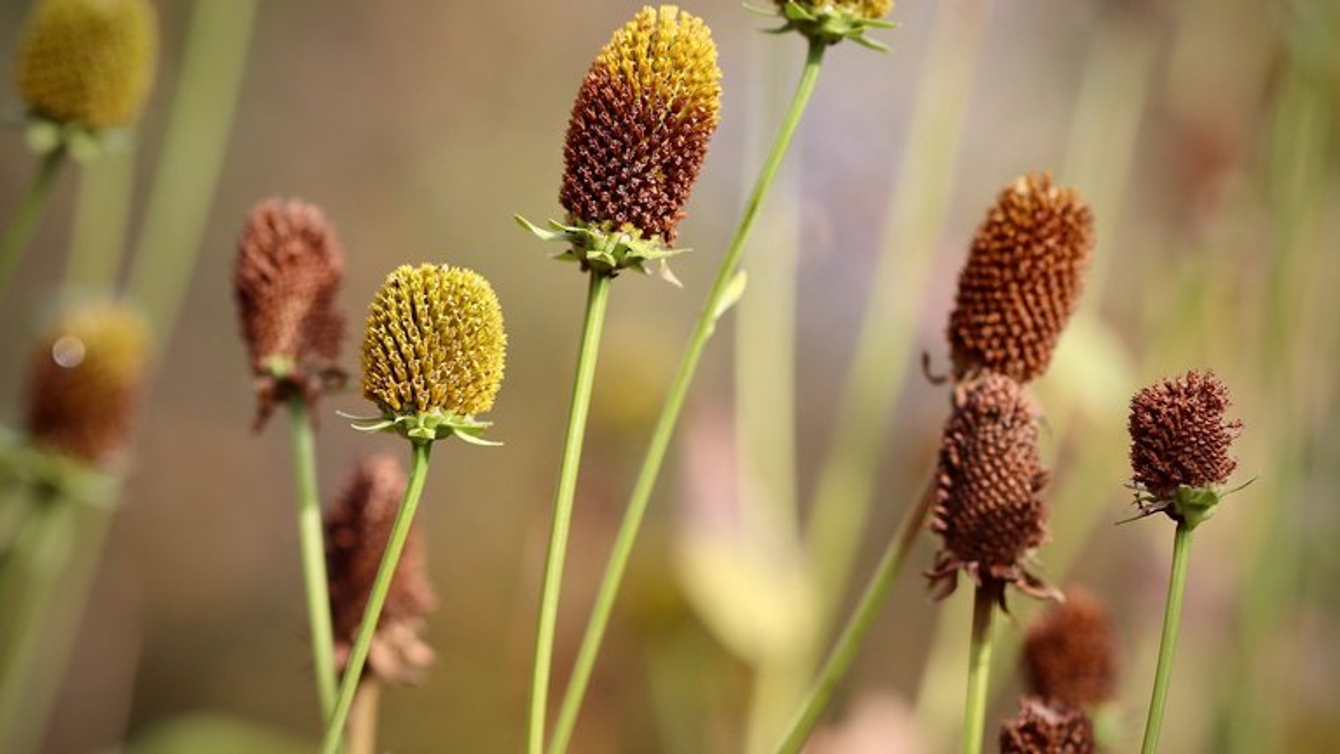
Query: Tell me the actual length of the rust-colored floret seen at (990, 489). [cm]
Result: 2.3 centimeters, roughly.
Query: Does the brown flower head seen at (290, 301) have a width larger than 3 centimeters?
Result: nope
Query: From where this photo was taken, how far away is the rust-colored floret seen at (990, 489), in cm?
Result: Estimated at 24.9 centimeters.
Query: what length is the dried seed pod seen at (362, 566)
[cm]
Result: 2.7 centimeters or so.
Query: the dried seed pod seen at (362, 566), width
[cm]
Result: I'd say 1.2 centimeters.
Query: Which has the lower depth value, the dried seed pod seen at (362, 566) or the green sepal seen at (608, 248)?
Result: The closer one is the green sepal.
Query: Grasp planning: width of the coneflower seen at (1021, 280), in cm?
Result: 1.3 centimeters, roughly.
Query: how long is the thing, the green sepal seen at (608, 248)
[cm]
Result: 1.8 centimeters or so.
